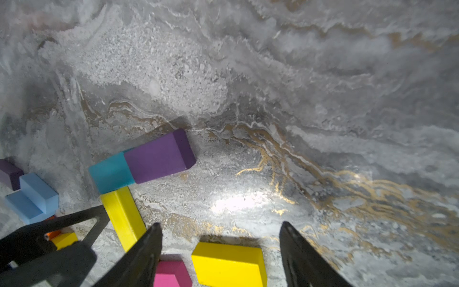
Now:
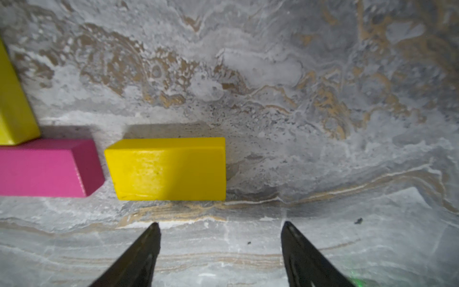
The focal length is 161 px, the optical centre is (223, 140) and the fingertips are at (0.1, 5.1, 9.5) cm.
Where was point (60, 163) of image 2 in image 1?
[171, 284]
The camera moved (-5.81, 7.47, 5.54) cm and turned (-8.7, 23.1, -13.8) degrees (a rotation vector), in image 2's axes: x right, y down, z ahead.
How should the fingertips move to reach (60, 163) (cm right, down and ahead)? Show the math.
In image 1: (171, 284)
Lens distortion: small, but non-square pixels can throw off triangulation
Estimated depth ≈ 8.4 cm
Right of the camera = (x − centre x) × depth ÷ focal length = (60 − 223) × 8.4 ÷ 161 = -8.5 cm
Down from the camera = (y − centre y) × depth ÷ focal length = (163 − 140) × 8.4 ÷ 161 = 1.2 cm
From the fingertips = (right, down, depth) − fingertips = (-8.5, 1.2, 8.4) − (0.1, 5.1, 9.5) = (-8.6, -3.9, -1.1) cm
Would the fingertips close on that exact spot? no
